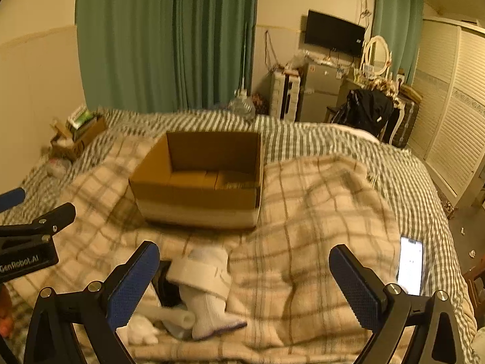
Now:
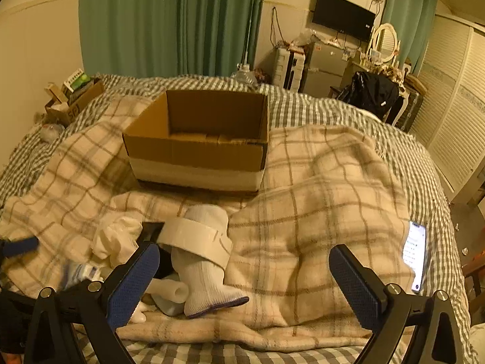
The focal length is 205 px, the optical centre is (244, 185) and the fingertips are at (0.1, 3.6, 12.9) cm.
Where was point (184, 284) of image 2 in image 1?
[191, 313]
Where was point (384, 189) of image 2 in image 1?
[375, 215]
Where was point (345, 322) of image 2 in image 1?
[336, 341]
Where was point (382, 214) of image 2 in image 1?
[371, 241]
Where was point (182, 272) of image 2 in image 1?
[189, 303]
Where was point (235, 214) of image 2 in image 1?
[235, 249]
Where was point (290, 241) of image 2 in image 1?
[284, 272]
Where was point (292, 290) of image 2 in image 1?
[287, 315]
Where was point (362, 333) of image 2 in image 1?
[352, 349]
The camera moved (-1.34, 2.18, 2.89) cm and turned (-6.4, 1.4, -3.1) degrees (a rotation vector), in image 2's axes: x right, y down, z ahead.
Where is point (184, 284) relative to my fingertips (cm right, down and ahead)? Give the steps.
Same point in image 1: (191, 313)
Lens distortion: too large to triangulate
Estimated depth ≈ 17.9 cm
Right of the camera ≈ -6.0 cm
Down from the camera ≈ 9.8 cm
Offset = (right, down, depth) - fingertips = (-6.0, 9.8, 17.9) - (0.1, 3.6, 12.9) = (-6.1, 6.2, 5.0) cm
Between the fingers? no
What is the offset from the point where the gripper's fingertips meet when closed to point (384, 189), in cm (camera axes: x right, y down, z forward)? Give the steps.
Same point in image 1: (375, 215)
Lens distortion: too large to triangulate
Estimated depth ≈ 26.2 cm
Right of the camera ≈ 21.6 cm
Down from the camera ≈ 0.7 cm
Offset = (right, down, depth) - fingertips = (21.6, 0.7, 26.2) - (0.1, 3.6, 12.9) = (21.5, -2.9, 13.3) cm
Between the fingers? no
